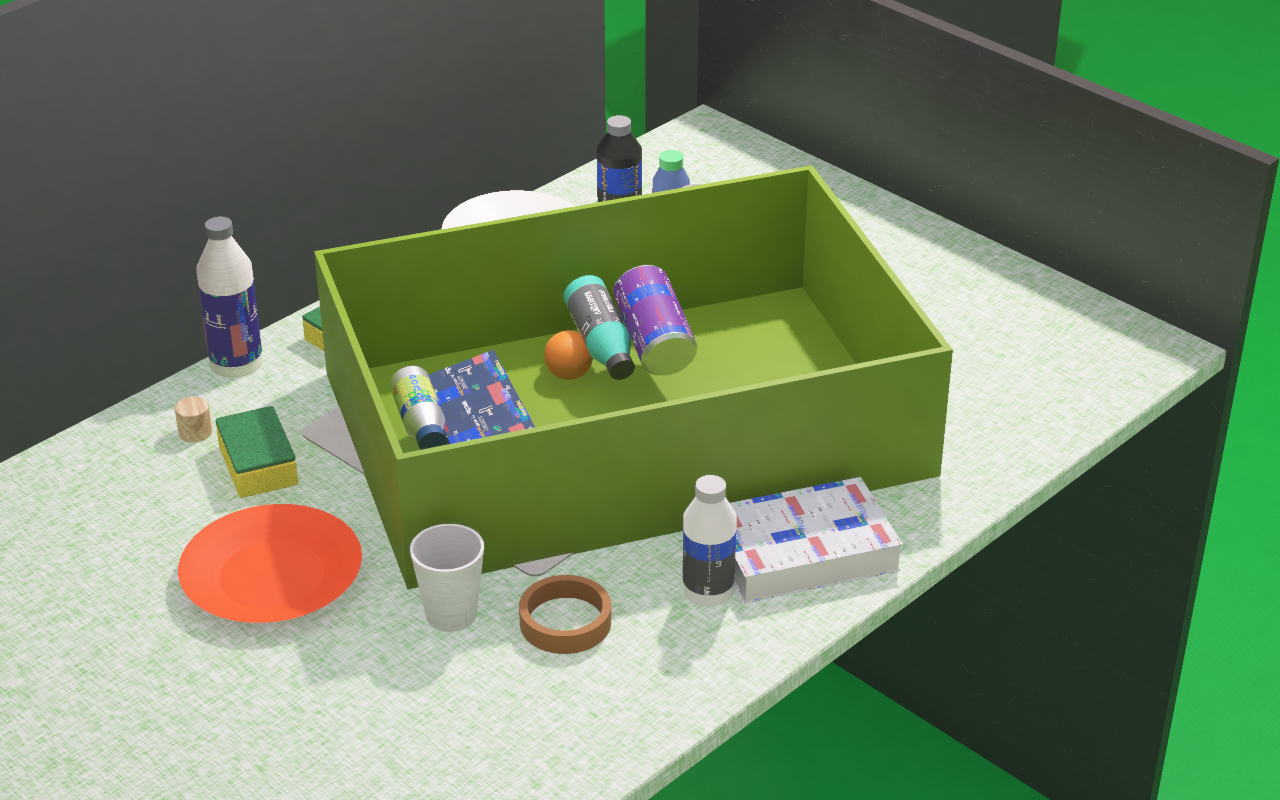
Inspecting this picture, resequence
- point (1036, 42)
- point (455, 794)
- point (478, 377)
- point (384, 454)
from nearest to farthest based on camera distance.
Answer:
point (455, 794) < point (384, 454) < point (478, 377) < point (1036, 42)

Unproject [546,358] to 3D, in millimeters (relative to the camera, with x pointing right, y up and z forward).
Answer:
(-108, 48, 2629)

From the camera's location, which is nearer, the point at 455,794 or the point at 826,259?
the point at 455,794

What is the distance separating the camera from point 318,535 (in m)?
2.413

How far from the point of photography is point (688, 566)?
231.9cm

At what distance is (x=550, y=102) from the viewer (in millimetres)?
3277

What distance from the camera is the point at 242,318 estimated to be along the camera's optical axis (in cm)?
261.7

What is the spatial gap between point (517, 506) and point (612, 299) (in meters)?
0.455

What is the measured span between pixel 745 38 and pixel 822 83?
138 millimetres

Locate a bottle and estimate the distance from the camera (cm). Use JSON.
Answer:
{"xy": [600, 325], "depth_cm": 258.8}

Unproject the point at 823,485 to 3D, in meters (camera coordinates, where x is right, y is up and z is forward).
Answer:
(0.196, -0.091, 2.440)

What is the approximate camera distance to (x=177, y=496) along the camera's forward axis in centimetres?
248.3

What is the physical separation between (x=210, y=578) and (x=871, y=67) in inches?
43.60

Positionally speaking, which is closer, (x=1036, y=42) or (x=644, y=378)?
(x=644, y=378)

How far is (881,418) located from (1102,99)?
1.722ft

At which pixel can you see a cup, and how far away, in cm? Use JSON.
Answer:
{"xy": [448, 574], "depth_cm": 224.8}

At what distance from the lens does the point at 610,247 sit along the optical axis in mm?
2680

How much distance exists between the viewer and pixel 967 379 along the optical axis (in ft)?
8.713

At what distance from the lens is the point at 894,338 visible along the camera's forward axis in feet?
8.342
